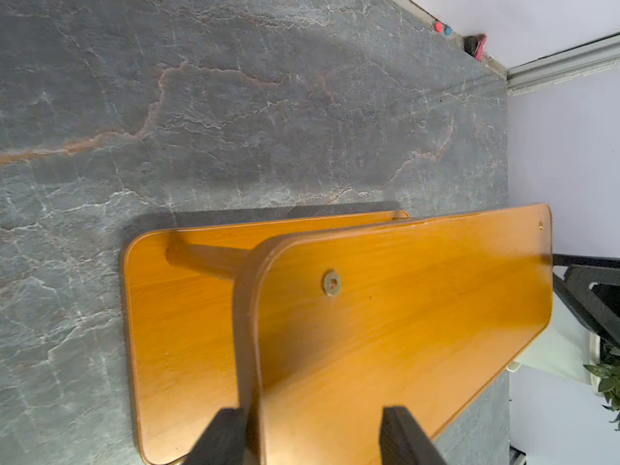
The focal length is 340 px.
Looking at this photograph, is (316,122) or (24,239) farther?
(316,122)

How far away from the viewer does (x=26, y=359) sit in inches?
6.61

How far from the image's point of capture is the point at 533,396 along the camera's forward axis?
69.2cm

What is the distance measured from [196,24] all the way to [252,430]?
23.3 cm

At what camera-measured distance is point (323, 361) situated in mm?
105

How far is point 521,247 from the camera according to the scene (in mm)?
231

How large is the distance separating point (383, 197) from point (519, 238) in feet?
0.504

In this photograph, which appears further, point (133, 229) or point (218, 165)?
point (218, 165)

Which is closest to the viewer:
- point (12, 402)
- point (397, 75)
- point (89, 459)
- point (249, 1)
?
point (12, 402)

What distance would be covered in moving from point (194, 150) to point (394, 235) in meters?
0.154

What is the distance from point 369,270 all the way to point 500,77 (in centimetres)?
62.2

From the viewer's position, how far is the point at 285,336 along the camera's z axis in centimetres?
9.5

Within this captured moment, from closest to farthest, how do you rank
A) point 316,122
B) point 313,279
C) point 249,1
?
1. point 313,279
2. point 249,1
3. point 316,122

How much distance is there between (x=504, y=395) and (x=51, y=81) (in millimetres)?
742

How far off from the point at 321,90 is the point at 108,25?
6.58 inches

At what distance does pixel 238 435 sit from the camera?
0.277ft

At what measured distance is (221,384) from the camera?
227mm

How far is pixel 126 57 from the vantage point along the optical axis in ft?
0.648

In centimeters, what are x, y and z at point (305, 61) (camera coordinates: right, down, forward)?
(-0.4, -13.7, 29.0)

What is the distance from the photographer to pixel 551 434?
676 millimetres

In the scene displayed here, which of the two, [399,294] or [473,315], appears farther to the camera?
[473,315]

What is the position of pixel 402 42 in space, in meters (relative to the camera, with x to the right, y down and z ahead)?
(0.105, -0.203, 0.388)

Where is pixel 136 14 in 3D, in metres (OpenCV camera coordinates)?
(-0.104, -0.121, 0.201)
